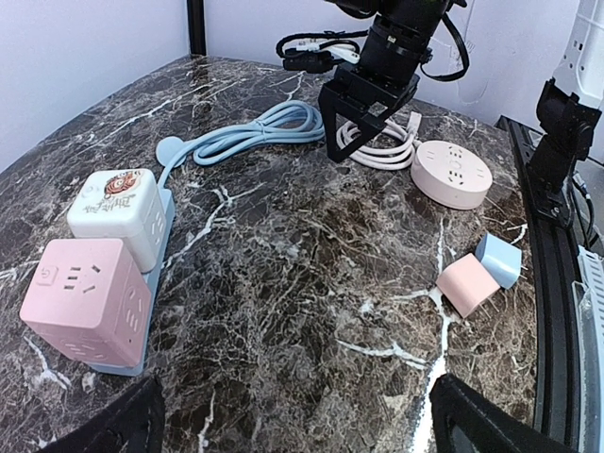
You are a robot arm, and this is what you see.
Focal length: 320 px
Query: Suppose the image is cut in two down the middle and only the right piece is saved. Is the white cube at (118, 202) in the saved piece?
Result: no
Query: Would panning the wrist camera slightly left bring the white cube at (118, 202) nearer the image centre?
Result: yes
